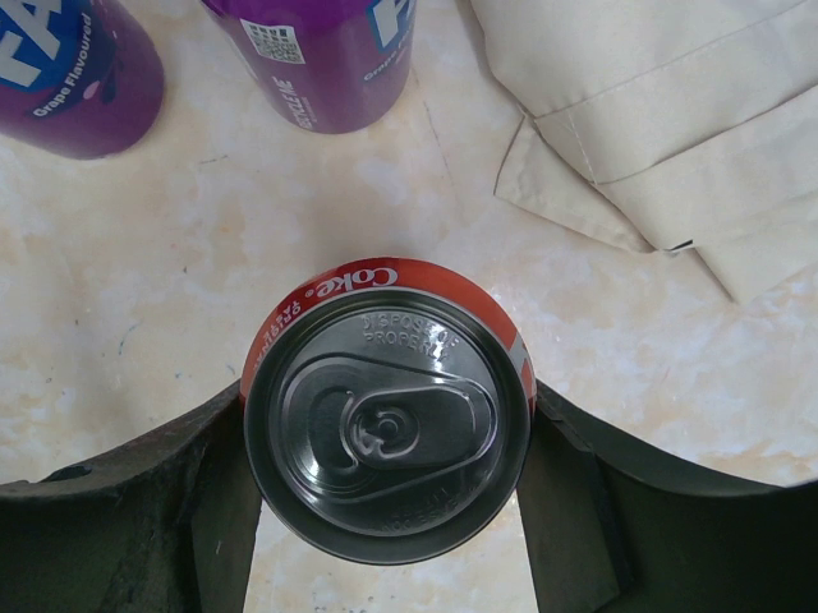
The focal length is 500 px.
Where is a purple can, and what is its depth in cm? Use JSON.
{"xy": [327, 60], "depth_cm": 13.8}
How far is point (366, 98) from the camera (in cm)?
18.0
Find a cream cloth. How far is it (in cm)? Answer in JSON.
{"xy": [669, 133], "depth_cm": 18.8}
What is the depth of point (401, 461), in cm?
9.1
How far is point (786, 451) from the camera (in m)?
0.235
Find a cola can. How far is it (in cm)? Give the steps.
Position in the image: (390, 386)
Opposite edges: (387, 258), (387, 563)
Span in the image = 563 - 258 = 305 px
Real span ~ 5.7 cm
Depth = focal length * real span / span in the image = 500 * 5.7 / 305 = 9.3 cm
